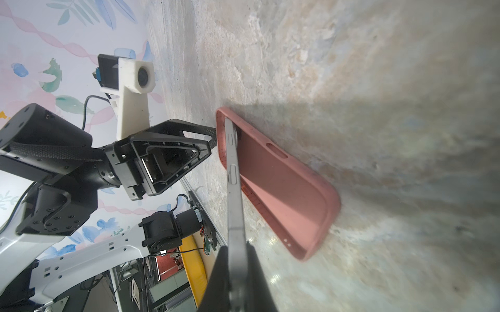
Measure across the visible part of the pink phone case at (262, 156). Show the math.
Physical size ≈ 13.8 cm
Edge pixels: (224, 107), (324, 236)
Size in the image = √((324 − 224)² + (236 − 107)²) = 163 px
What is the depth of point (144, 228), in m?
0.424
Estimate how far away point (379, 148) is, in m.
0.079
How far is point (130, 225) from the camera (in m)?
0.715
